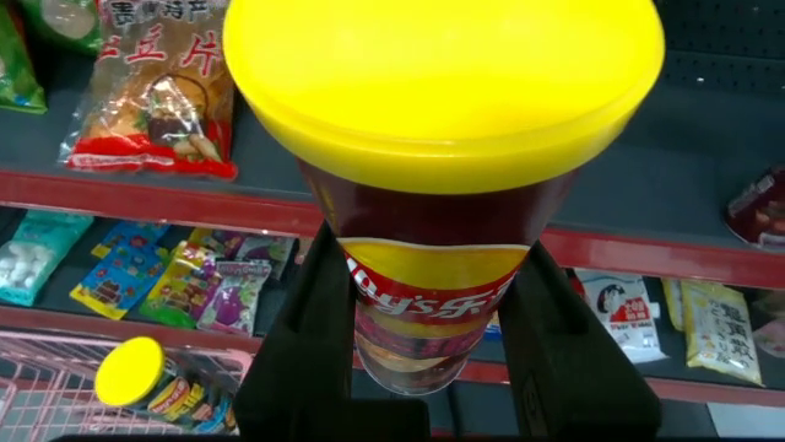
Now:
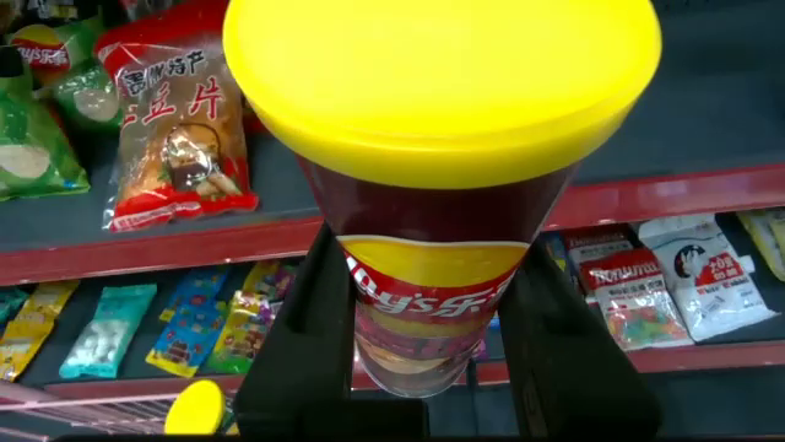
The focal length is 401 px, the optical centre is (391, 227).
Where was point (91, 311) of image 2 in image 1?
[11, 229]
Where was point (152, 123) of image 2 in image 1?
[136, 64]
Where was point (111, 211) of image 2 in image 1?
[70, 146]
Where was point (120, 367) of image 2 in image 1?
[38, 296]
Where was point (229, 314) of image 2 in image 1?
[170, 263]
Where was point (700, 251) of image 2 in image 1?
[621, 291]
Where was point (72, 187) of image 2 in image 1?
[25, 105]
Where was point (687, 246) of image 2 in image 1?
[611, 285]
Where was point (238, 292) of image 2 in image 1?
[183, 242]
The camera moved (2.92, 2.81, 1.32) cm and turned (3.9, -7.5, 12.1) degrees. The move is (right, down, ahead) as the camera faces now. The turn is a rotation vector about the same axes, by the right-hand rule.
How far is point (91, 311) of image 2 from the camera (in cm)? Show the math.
Match in image 1: (11, 229)
Lens distortion: small
Without the rotation = (11, 229) rotated by (-3.9, 7.5, -12.1) degrees = (108, 322)
Parallax in x = 108 − 91 = 17 px
Pixels from centre = 108 − 391 = -283 px
Depth = (focal length × move right − pixels from centre × move ahead) / parallax = (401 × 2.92 − (-283) × 1.32) / 17 = (1170.92 − (-373.56)) / 17 = 1544.48 / 17 = 90.9 cm
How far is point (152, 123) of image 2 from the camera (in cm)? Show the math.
Match in image 1: (136, 64)
Lens distortion: small
Without the rotation = (136, 64) rotated by (-3.9, 7.5, -12.1) degrees = (186, 151)
Parallax in x = 186 − 152 = 34 px
Pixels from centre = 186 − 391 = -205 px
Depth = (focal length × move right − pixels from centre × move ahead) / parallax = (401 × 2.92 − (-205) × 1.32) / 34 = (1170.92 − (-270.6)) / 34 = 1441.52 / 34 = 42.4 cm
